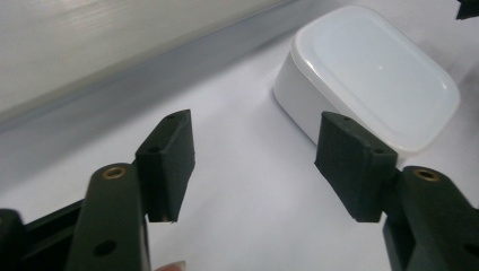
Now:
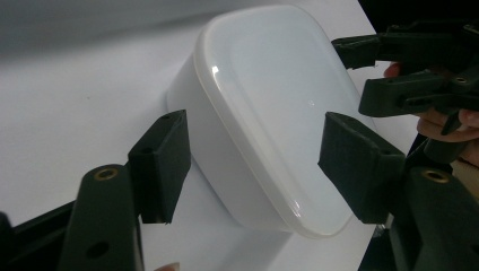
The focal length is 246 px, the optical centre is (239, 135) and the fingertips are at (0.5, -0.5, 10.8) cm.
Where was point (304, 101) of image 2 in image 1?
[375, 67]
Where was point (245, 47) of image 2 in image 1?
[324, 42]
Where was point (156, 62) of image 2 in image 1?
[261, 72]
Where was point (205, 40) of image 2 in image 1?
[298, 43]
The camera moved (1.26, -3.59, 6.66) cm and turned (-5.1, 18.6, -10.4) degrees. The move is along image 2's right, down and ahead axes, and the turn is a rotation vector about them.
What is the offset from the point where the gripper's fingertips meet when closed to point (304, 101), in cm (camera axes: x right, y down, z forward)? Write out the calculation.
Match in image 1: (375, 67)
Lens distortion: small
With the camera's turn undone = (375, 67) rotated by (5.1, -18.6, 10.4) degrees = (297, 69)
Disparity in y = 69 - 101 = -32 px
Pixels from centre = 69 - 135 = -66 px
Depth = (focal length · move down - pixels from centre · move ahead) / disparity = (246 · (-3.59) - (-66) · 6.66) / (-32) = (-883.14 - (-439.56)) / (-32) = -443.58 / (-32) = 13.9 cm
Right of the camera = (x - centre x) · depth / focal length = (304 - 239) · 13.9 / 246 = 3.7 cm
Down from the camera = (y - centre y) · depth / focal length = (101 - 135) · 13.9 / 246 = -1.9 cm
Offset = (right, down, depth) - fingertips = (3.7, -1.9, 13.9) - (0.5, -0.5, 10.8) = (3.2, -1.4, 3.1) cm
Between the fingers? no
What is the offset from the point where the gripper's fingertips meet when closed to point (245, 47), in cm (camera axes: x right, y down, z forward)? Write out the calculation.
Match in image 1: (324, 42)
Lens distortion: small
With the camera's turn undone = (324, 42) rotated by (5.1, -18.6, 10.4) degrees = (259, 33)
Disparity in x = 259 - 245 = 14 px
Pixels from centre = 259 - 239 = 20 px
Depth = (focal length · move right - pixels from centre · move ahead) / disparity = (246 · 1.26 - 20 · 6.66) / 14 = (309.96 - 133.2) / 14 = 176.76 / 14 = 12.6 cm
Right of the camera = (x - centre x) · depth / focal length = (245 - 239) · 12.6 / 246 = 0.3 cm
Down from the camera = (y - centre y) · depth / focal length = (47 - 135) · 12.6 / 246 = -4.5 cm
Offset = (right, down, depth) - fingertips = (0.3, -4.5, 12.6) - (0.5, -0.5, 10.8) = (-0.2, -4.0, 1.8) cm
Between the fingers? no
